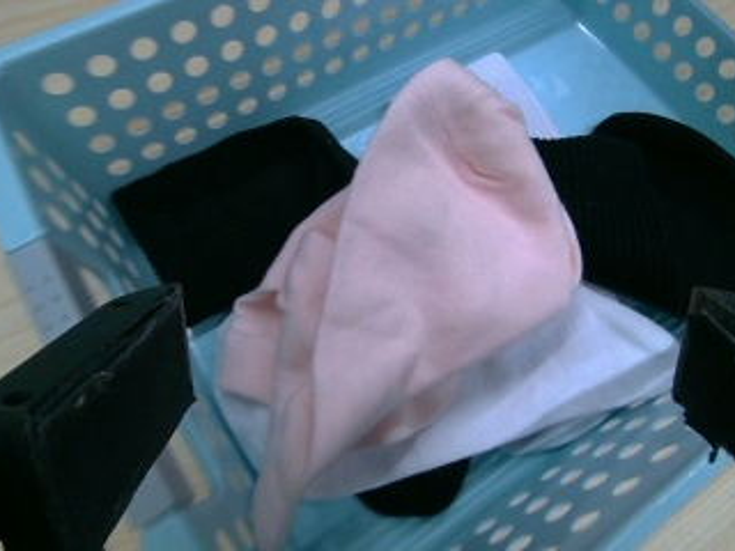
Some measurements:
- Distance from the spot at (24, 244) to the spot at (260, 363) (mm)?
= 82
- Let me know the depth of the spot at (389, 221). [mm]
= 157
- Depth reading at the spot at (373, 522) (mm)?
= 185
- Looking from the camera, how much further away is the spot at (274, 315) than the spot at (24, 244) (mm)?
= 52
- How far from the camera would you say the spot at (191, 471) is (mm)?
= 133
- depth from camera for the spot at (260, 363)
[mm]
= 183
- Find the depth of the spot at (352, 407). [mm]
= 147
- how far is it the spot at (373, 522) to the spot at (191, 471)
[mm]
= 82
